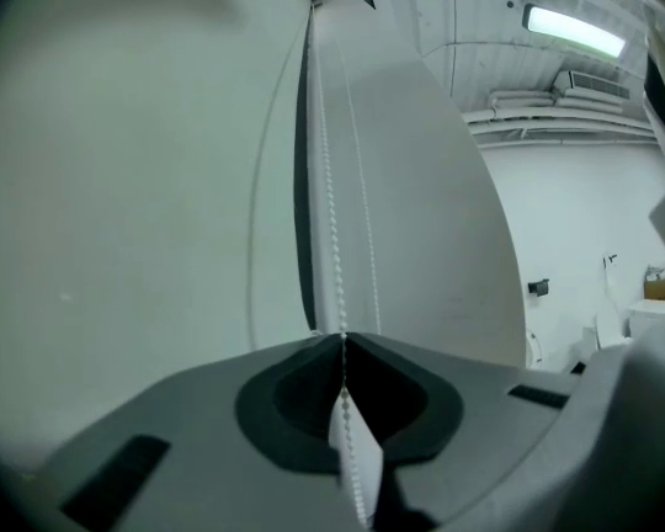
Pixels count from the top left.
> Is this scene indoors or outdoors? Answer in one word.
Indoors
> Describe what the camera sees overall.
A grey gripper with black parts is at the bottom of the view, with a white beaded chain running down to its middle. Behind it hangs a broad pale sheet that looks like a blind, next to a plain light wall. On the right, the room opens up to show white pipes along the ceiling and some items near the far wall.
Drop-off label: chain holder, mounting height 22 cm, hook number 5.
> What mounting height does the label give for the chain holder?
The label gives a mounting height of 22 cm.
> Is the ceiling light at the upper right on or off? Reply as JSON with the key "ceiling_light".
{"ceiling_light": "on"}
> Find out if the white blind at pixel (x=427, y=202) is farther than 40cm from the camera
no
